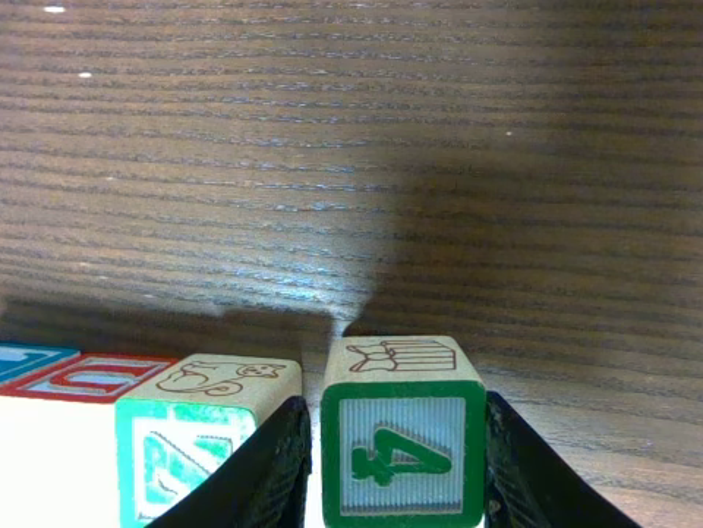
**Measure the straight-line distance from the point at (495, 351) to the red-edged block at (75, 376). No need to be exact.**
10 centimeters

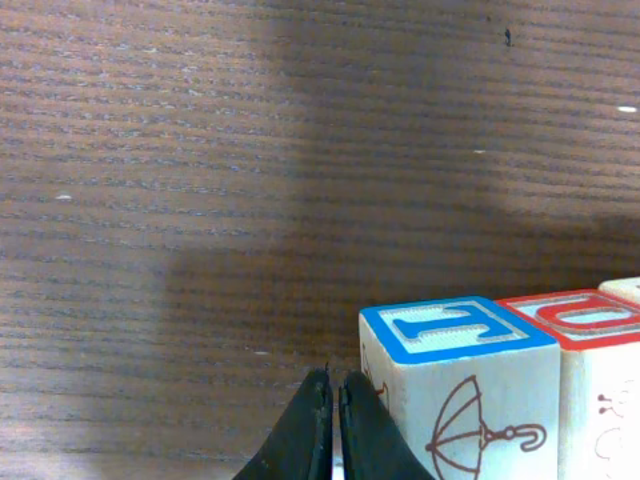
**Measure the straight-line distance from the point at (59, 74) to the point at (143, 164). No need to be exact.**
3 centimeters

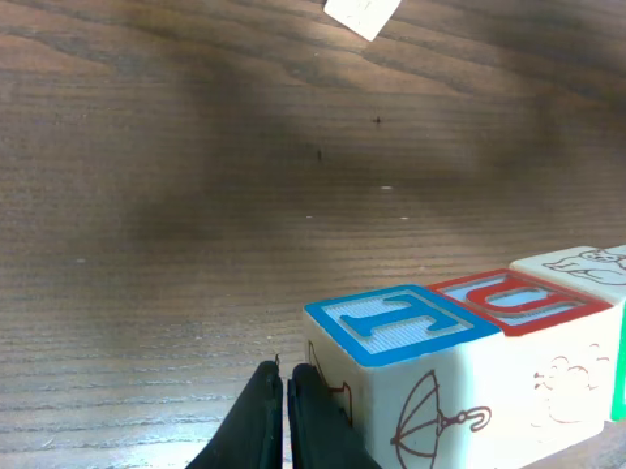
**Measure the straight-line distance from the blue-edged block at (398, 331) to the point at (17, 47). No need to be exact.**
20 centimeters

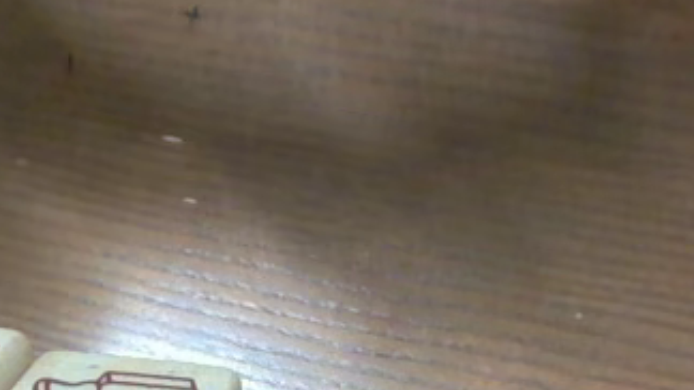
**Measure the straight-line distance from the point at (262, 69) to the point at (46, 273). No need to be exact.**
8 centimeters

